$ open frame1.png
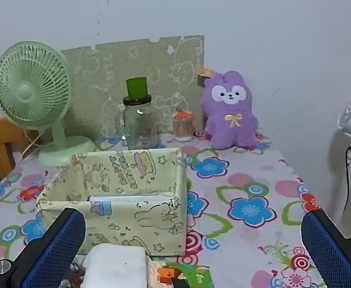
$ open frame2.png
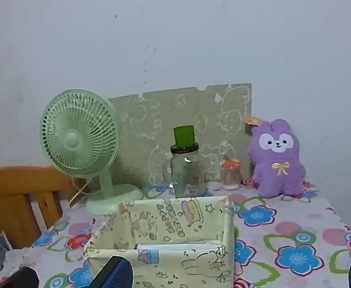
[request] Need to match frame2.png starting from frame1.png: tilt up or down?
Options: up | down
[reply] up
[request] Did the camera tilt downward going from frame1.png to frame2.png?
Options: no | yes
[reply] no
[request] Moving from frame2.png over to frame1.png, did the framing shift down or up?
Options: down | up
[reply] down
